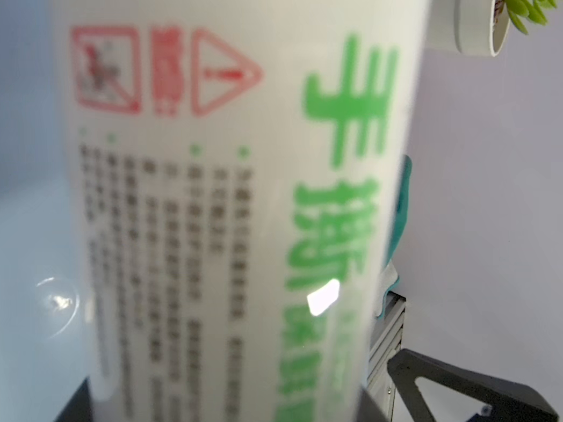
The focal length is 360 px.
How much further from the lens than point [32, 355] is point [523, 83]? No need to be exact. 12 in
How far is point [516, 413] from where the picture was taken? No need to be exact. 8 in
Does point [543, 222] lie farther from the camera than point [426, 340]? no
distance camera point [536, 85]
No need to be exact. 17 in
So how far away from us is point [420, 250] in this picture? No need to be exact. 23 in
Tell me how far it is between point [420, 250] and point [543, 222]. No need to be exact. 6 in
